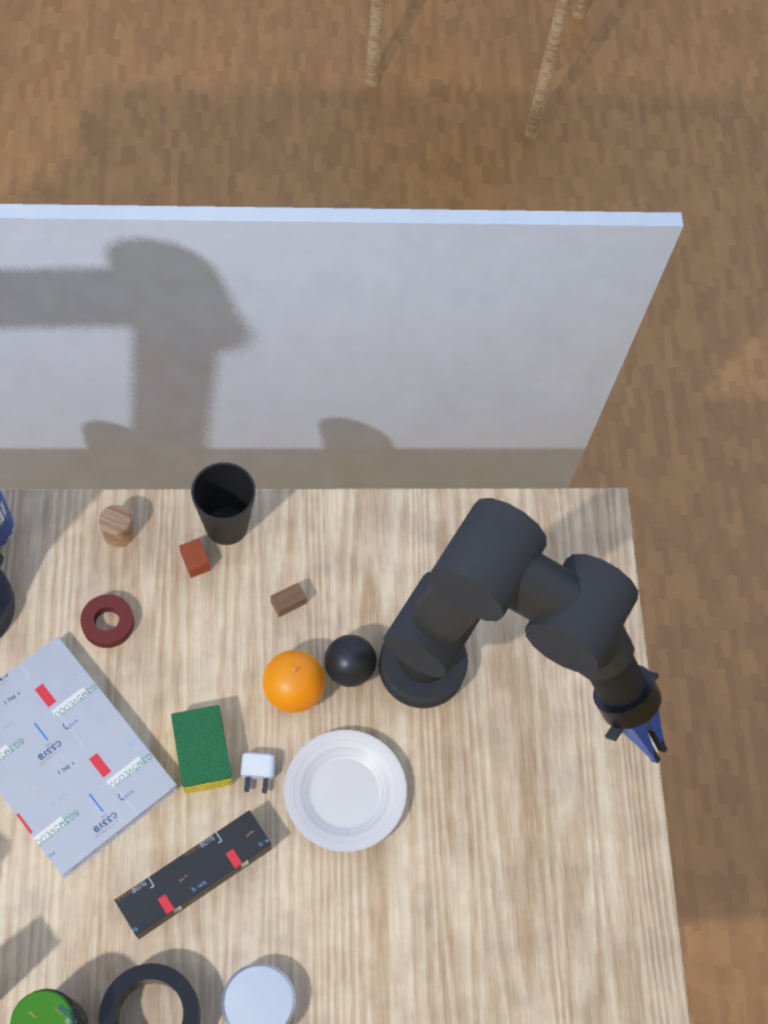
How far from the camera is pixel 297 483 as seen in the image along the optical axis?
2.291 meters

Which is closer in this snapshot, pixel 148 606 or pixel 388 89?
pixel 148 606

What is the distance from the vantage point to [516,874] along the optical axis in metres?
1.670

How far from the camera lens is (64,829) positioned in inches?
64.28

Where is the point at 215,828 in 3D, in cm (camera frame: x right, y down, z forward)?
(-20.5, 38.6, 166.9)

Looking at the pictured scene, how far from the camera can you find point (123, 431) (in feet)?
6.894

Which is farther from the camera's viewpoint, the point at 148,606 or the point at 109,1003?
the point at 148,606

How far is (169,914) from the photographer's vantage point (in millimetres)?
1597

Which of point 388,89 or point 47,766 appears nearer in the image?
point 47,766

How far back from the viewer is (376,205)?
2.955 metres

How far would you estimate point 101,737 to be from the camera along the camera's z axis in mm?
1681

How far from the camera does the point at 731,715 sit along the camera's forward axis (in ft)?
8.311

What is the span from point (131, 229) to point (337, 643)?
0.563m

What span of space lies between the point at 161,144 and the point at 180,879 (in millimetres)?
1865

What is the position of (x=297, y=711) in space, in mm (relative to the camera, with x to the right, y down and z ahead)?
(-107, 247, 1699)

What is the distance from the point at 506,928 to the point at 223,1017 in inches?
13.74

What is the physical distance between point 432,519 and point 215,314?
0.399 metres
